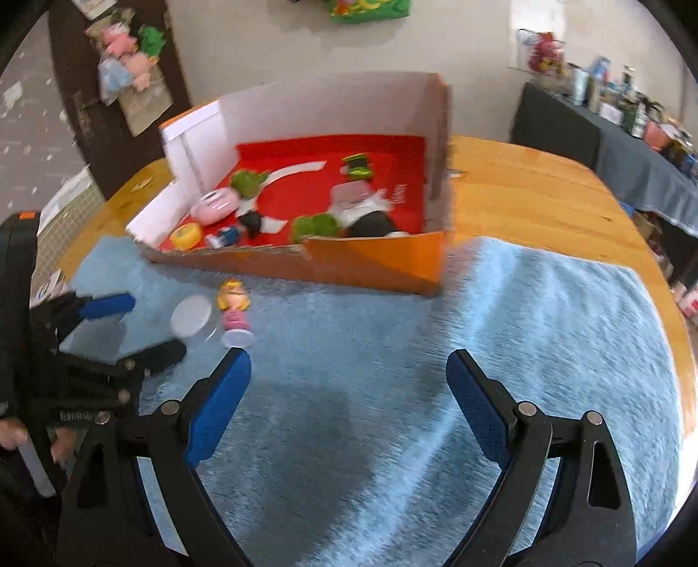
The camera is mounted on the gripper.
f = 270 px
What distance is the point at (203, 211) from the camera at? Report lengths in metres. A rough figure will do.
The camera is 0.23 metres from the point at (203, 211).
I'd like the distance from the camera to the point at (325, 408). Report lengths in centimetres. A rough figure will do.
13 centimetres from the camera.
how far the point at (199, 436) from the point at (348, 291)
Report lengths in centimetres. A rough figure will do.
Just about 12 centimetres.
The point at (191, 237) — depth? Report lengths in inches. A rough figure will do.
About 9 inches from the camera.
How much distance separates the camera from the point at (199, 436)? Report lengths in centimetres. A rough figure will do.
Maybe 6 centimetres.
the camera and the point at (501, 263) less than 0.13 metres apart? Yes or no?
no
